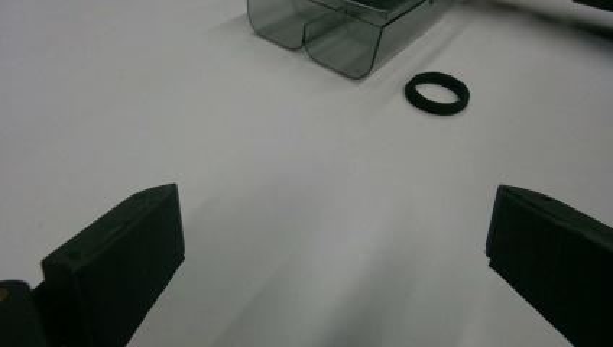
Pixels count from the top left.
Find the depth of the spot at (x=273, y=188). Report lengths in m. Looks like 0.169 m.
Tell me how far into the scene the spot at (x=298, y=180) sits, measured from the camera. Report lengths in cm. 17.4 cm from the camera.
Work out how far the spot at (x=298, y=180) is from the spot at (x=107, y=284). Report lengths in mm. Looks like 120 mm.
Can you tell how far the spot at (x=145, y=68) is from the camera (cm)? Depth: 22.9 cm.
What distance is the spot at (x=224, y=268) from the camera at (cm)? It's about 13.8 cm away.
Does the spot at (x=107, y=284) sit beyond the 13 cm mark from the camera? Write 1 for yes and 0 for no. 0
